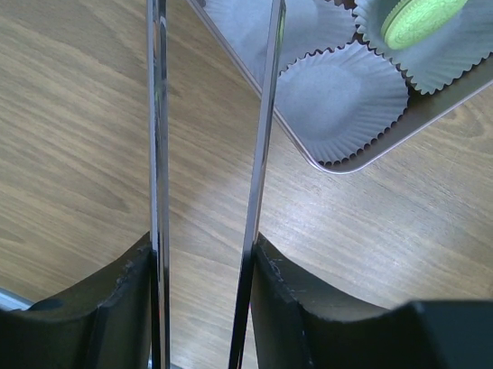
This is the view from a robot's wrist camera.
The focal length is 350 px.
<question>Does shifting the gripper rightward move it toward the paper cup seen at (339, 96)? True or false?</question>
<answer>true</answer>
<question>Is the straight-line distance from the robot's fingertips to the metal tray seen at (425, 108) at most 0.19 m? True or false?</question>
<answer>true</answer>
